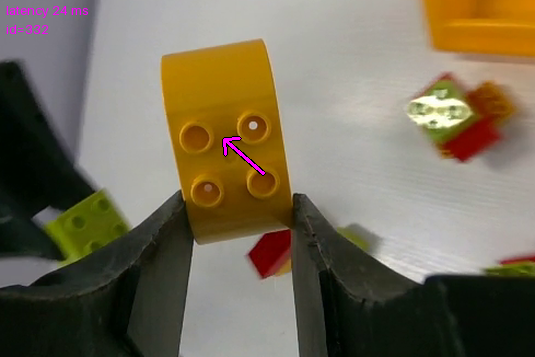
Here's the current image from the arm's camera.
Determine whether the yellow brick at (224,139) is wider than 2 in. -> no
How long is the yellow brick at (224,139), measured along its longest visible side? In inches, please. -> 2.4 in
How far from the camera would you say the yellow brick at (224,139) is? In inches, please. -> 5.0 in
